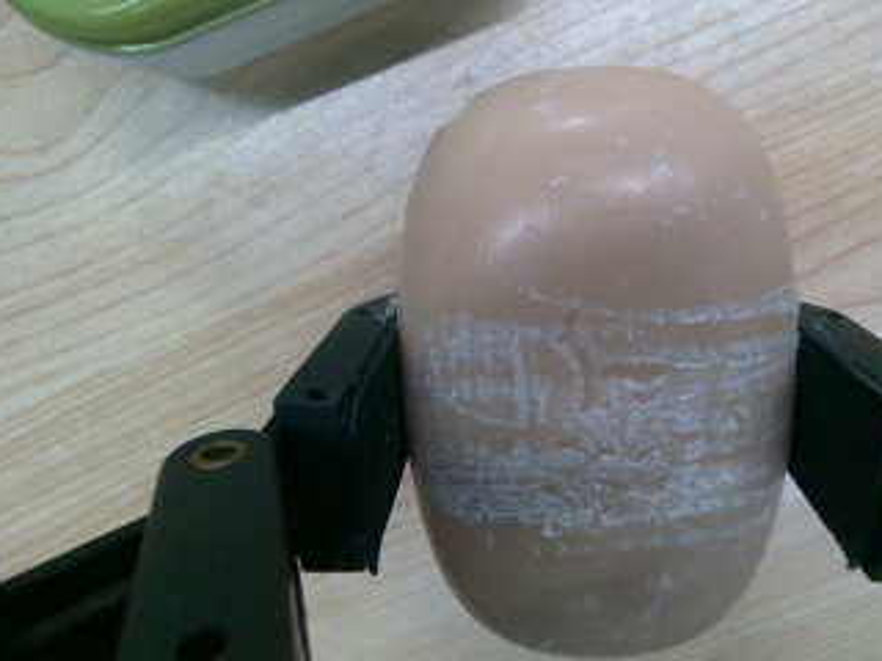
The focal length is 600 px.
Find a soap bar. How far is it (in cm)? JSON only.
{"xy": [599, 298], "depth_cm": 7.0}
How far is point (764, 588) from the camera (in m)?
0.149
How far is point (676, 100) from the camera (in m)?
0.075
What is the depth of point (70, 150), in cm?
12.7
